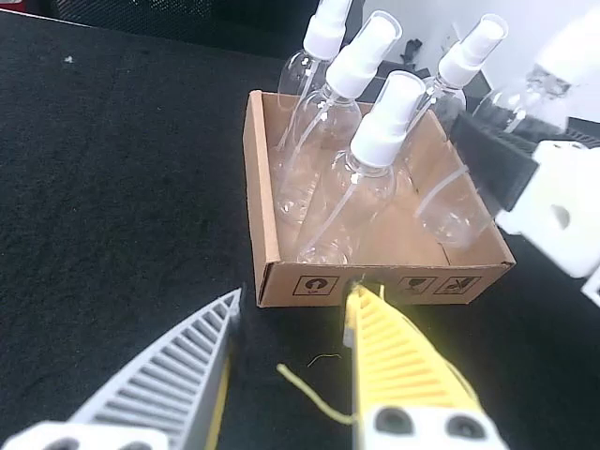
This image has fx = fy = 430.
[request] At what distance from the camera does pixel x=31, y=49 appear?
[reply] It's about 15.0 in away.
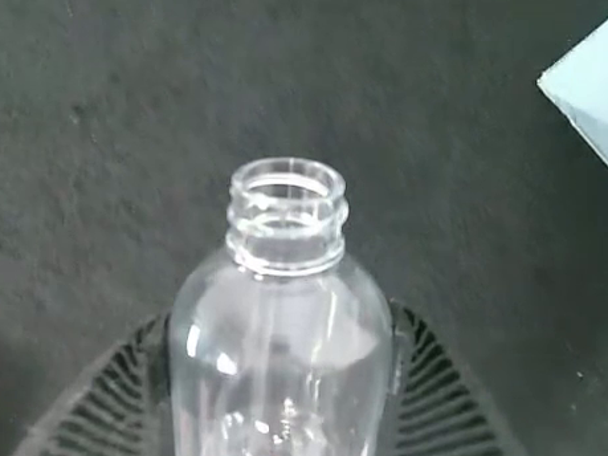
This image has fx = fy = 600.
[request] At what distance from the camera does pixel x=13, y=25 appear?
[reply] It's about 11.0 in away.
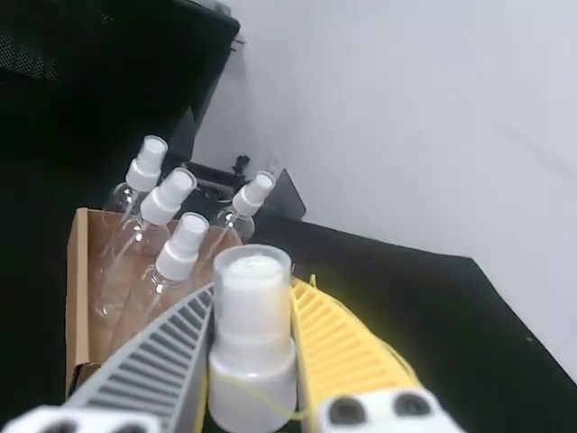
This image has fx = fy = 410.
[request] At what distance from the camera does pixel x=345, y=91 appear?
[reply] It's about 49.7 in away.
